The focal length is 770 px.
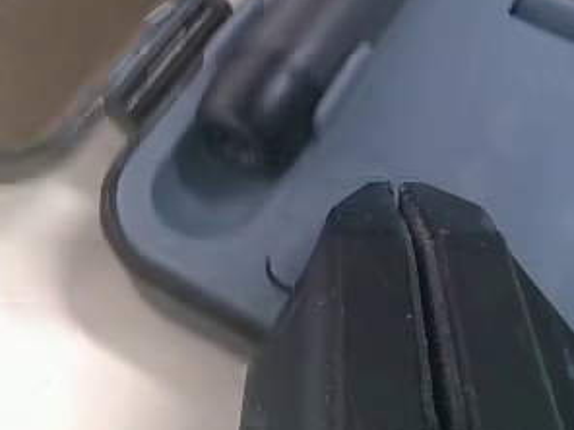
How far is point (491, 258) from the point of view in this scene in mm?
73

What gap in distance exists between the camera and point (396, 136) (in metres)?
0.112

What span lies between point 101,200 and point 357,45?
0.044 metres

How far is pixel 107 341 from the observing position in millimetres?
109

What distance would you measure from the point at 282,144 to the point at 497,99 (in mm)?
34

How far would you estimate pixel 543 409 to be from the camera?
5.9 cm

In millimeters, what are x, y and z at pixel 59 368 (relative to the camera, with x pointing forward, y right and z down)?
(108, -31, 21)

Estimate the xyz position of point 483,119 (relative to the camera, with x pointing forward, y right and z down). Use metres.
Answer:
(0.113, 0.030, -0.014)

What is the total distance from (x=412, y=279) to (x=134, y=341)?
0.168 feet

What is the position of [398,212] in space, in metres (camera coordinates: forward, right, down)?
(0.088, 0.013, 0.000)

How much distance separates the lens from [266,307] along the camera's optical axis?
0.103 metres

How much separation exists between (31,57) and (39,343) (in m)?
0.048

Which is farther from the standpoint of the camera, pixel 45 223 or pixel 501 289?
pixel 45 223

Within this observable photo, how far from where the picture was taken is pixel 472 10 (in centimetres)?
12.2

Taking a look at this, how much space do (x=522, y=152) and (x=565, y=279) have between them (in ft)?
0.066

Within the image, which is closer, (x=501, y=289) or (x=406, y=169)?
(x=501, y=289)

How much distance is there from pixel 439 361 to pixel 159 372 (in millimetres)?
54

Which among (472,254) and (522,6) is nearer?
(472,254)

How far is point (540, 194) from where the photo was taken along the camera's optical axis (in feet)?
0.352

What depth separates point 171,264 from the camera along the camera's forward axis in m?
0.106

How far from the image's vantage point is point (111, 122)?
0.123 metres
